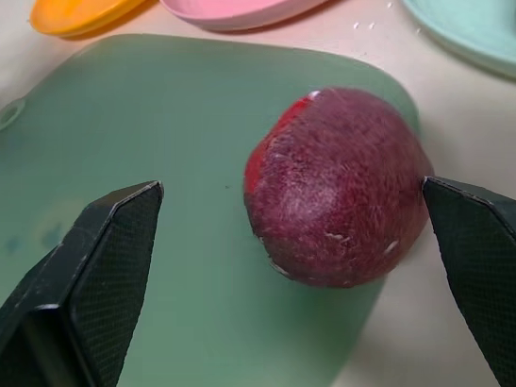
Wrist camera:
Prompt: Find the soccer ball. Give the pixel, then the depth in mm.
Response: The camera can't see the soccer ball from here.

Prompt: How wide is the red ball @ (339,189) from the gripper's point of view?
Response: My estimate is 52 millimeters.

